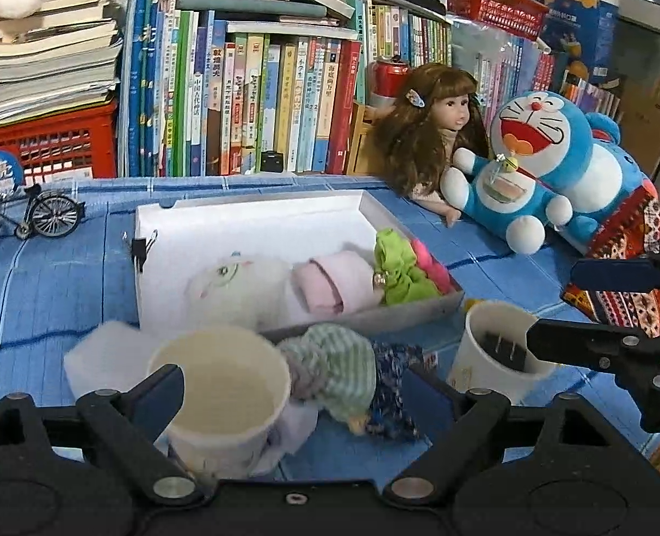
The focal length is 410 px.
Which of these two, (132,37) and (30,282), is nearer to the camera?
(30,282)

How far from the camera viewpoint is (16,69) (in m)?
0.33

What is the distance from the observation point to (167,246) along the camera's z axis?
0.40 metres

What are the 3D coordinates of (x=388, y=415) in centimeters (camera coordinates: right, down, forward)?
(4.2, 10.3, 27.0)

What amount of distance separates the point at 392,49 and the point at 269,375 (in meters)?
0.61

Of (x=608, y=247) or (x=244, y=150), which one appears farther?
(x=244, y=150)

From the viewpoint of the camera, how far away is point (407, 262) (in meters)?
0.40

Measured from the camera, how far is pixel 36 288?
12.58 inches

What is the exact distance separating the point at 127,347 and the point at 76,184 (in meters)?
0.33

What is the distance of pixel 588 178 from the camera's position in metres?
0.51

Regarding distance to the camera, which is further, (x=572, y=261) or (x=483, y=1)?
(x=483, y=1)

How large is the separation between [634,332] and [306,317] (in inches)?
10.66

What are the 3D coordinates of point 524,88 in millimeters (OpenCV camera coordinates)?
(423, -381, 741)

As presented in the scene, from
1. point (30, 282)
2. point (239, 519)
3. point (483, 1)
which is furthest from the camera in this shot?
point (483, 1)

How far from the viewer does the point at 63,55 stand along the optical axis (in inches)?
13.84

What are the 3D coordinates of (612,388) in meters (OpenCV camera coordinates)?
(0.312, 0.129, 0.351)

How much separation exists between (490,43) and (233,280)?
602mm

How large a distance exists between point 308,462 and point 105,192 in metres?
0.42

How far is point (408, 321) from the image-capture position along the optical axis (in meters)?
0.36

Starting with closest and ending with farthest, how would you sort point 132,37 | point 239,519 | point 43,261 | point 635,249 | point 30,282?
point 239,519
point 30,282
point 43,261
point 132,37
point 635,249

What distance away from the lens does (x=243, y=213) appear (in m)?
0.47

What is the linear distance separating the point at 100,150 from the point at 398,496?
527mm

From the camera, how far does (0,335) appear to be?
0.27 metres
